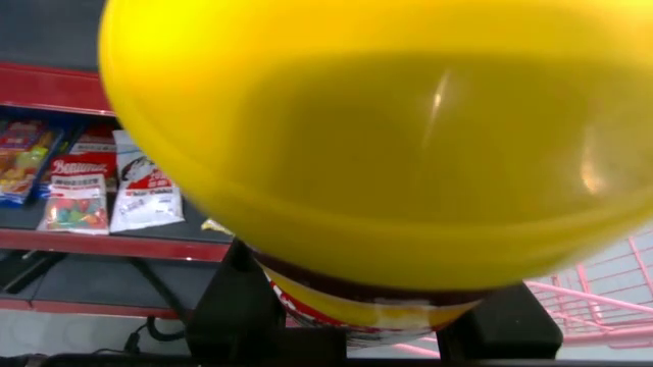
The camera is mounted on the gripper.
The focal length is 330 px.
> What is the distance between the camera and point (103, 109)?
~32.4 cm
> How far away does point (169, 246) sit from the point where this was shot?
~67.4 cm
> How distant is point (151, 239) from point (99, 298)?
~51.8 cm
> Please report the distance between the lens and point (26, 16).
~34.2 cm
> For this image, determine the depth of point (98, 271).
~101.7 cm
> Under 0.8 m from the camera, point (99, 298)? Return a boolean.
false
